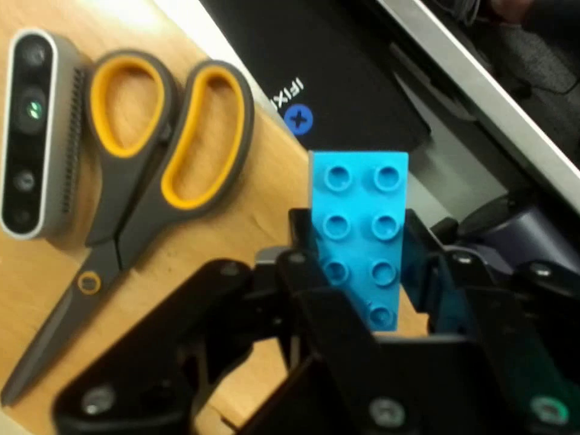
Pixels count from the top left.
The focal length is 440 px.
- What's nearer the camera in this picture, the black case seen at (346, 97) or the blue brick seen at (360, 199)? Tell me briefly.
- The blue brick is nearer the lens.
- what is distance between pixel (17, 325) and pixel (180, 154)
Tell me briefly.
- It comes to 11.7cm.
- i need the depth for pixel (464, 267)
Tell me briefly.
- 12.5cm from the camera.
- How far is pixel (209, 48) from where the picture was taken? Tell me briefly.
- Pixel (209, 48) sits about 34.8cm away.
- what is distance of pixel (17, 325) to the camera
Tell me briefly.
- Around 21.1cm.
